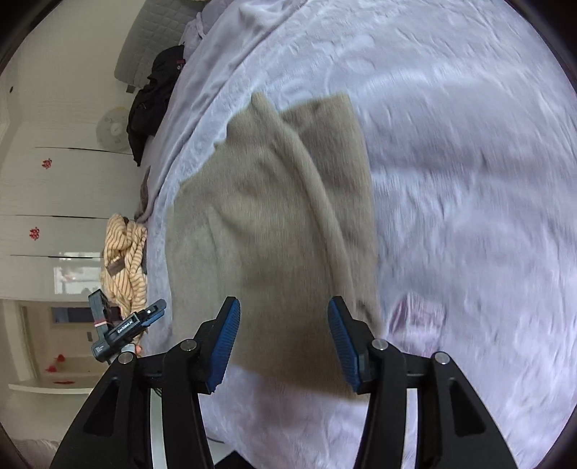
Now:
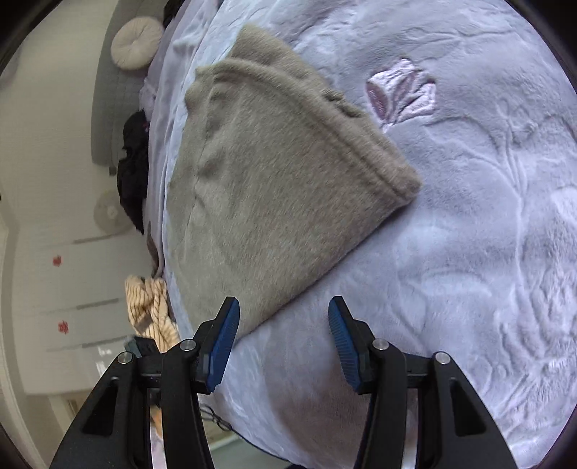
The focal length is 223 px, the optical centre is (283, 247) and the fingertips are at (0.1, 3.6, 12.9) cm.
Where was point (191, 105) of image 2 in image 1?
[234, 135]
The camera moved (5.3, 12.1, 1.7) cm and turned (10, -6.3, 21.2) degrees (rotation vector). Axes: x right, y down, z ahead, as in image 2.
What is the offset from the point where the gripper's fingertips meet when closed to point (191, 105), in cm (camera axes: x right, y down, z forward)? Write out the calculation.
In image 1: (234, 135)
Lens distortion: too large to triangulate
Depth by eye ≈ 22.4 cm
Right of the camera ≈ -11.8 cm
Down from the camera ≈ -18.1 cm
Offset = (right, down, depth) − fingertips = (-11.8, -18.1, 22.4) − (0.1, 3.6, 12.9) = (-11.9, -21.7, 9.5) cm
Is that point where the fingertips would close? no
